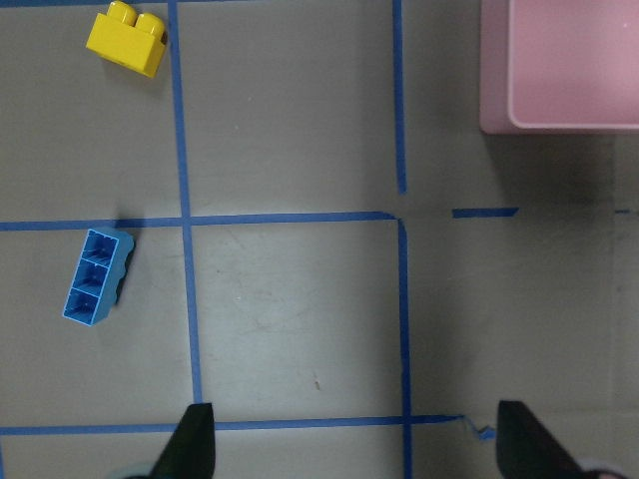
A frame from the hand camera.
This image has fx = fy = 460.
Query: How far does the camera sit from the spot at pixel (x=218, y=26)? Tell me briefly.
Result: 49.3 centimeters from the camera.
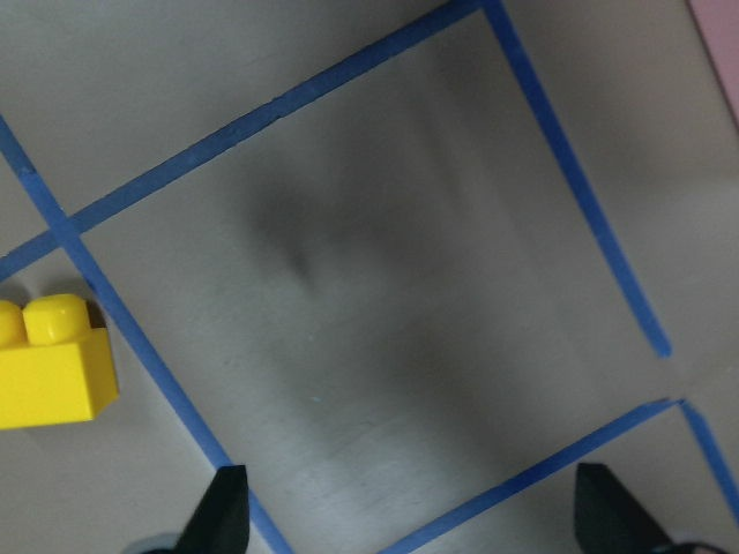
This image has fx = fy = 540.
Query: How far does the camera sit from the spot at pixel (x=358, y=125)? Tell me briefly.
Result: 26.7 centimeters from the camera.
